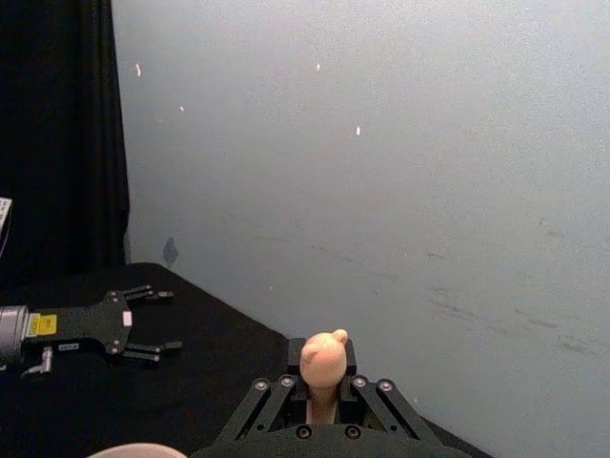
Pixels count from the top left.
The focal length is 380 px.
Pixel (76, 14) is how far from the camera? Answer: 34.4 inches
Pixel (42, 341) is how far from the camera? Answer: 14.5 inches
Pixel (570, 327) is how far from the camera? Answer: 15.0 inches
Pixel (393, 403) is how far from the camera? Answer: 4.9 inches
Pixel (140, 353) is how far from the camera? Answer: 15.5 inches
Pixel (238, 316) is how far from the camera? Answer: 28.1 inches
